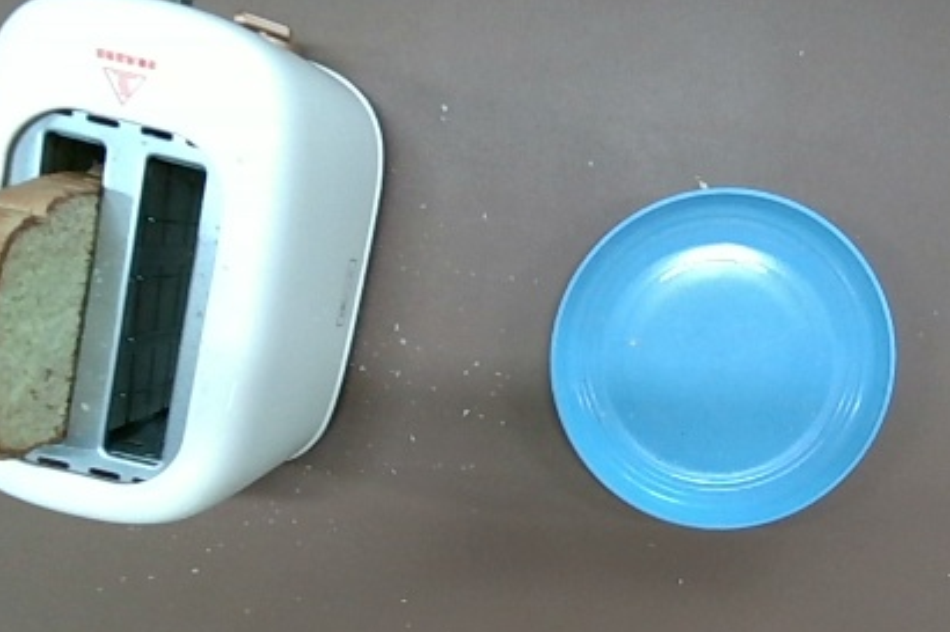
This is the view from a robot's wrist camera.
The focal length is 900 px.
Q: Checking: how far is the toaster seen at (237, 153) from my camera right now? Give it in m.
A: 0.360 m
Q: Checking: how far is the blue plate seen at (726, 355) from my camera right now? Give it in m.
A: 0.534 m
Q: Ignore everything else; how wide is the blue plate seen at (726, 355)? Give it in m.
A: 0.198 m
